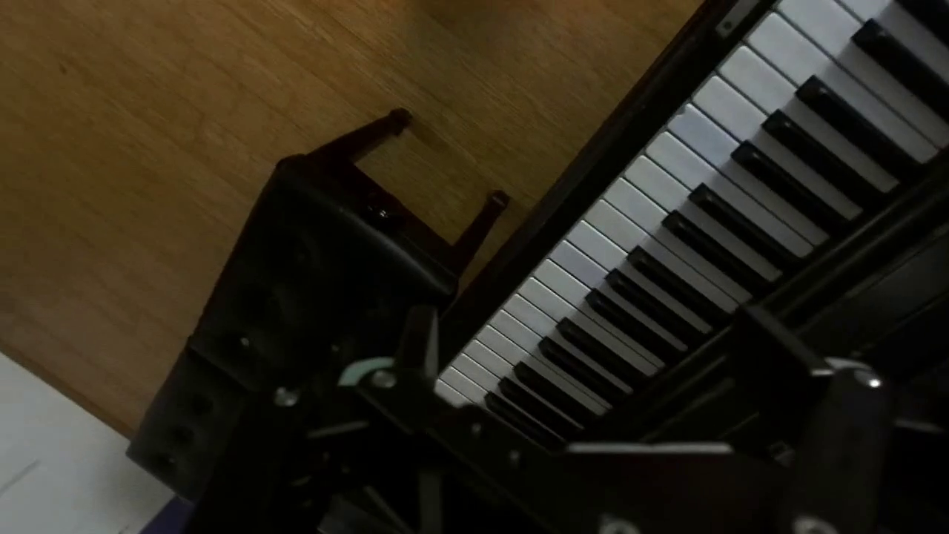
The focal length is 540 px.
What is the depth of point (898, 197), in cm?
36.8
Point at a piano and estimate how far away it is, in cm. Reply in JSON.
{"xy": [759, 158], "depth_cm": 38.2}
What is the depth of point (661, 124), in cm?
40.2
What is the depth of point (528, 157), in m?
1.229
